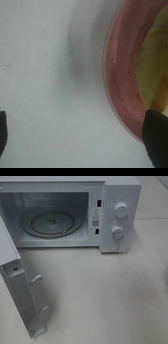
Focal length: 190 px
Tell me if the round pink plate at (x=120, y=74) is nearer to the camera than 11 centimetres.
No
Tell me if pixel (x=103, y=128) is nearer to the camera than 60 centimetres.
Yes
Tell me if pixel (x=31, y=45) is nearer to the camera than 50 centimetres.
Yes
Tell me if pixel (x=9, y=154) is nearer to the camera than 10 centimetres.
No
